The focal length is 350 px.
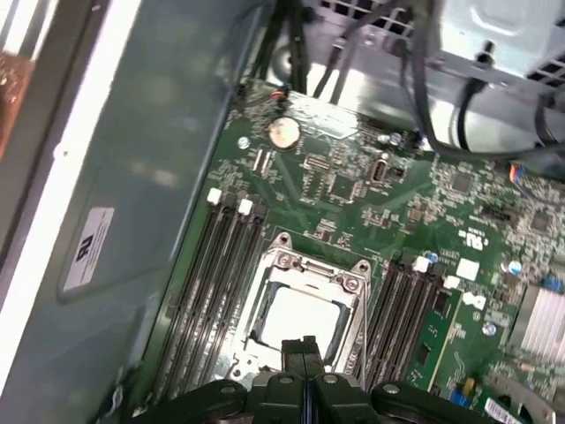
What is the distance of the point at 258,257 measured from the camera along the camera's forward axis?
0.231 meters

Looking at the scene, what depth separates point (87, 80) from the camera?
0.274 ft

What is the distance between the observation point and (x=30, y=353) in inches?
4.25

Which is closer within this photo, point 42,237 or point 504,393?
point 42,237

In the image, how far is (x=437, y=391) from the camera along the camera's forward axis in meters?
0.230

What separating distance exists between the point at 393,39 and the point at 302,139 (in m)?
0.097

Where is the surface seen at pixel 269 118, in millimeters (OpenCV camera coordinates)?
(-7, -64, 230)

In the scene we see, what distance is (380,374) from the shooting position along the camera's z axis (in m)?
0.228

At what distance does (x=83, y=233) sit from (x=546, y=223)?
269mm

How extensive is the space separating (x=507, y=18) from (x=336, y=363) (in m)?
0.208

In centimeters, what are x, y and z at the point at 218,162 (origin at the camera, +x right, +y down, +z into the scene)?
(-4.2, -3.5, 23.5)

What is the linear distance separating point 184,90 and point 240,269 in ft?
0.387

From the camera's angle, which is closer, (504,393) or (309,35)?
(504,393)

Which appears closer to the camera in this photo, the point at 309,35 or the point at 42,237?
the point at 42,237

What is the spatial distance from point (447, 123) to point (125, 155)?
8.52 inches

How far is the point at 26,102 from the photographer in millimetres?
83

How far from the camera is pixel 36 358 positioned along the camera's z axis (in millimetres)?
112

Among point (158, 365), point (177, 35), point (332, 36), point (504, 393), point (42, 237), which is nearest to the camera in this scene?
point (42, 237)

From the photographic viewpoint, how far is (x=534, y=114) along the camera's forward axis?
224 mm

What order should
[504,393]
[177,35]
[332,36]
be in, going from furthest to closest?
1. [332,36]
2. [504,393]
3. [177,35]

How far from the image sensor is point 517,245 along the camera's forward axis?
23.1 cm

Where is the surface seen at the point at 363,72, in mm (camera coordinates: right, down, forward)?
(59, -102, 248)

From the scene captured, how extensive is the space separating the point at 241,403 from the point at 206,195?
5.99 inches
